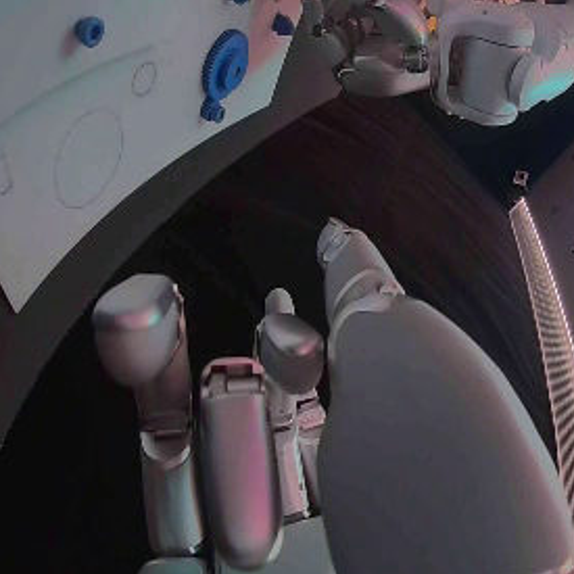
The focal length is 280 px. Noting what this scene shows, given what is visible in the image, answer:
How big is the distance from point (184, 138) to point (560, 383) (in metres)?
1.93

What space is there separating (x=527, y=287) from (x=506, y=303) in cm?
61.4

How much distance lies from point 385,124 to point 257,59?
67.22 inches

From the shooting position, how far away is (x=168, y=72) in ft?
0.71

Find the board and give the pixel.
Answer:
(53, 140)

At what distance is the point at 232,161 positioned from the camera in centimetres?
45.8

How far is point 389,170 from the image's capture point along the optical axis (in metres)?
1.43

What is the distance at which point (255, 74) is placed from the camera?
34.6 cm

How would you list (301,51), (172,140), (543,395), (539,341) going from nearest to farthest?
(172,140)
(301,51)
(543,395)
(539,341)

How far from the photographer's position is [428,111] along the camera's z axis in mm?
2283

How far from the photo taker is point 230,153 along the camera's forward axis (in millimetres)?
438

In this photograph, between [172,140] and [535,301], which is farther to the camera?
[535,301]

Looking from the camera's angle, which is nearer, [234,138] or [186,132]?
[186,132]

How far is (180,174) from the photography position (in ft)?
1.15

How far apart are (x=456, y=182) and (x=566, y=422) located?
159.2cm

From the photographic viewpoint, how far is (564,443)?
87.7cm

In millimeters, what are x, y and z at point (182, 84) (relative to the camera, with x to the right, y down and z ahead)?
(-102, -150, 241)

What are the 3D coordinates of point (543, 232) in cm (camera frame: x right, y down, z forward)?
(216.0, -49.1, 176.7)
